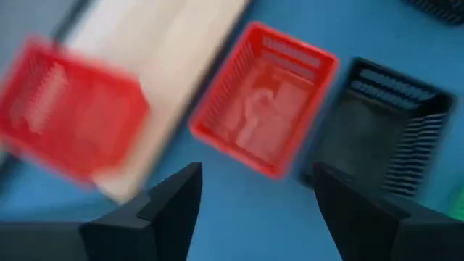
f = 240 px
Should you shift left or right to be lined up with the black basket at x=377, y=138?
right
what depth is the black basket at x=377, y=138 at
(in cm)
29.6 centimeters
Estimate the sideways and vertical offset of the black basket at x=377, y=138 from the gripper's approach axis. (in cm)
right by 17.1 centimeters / down by 5.2 centimeters
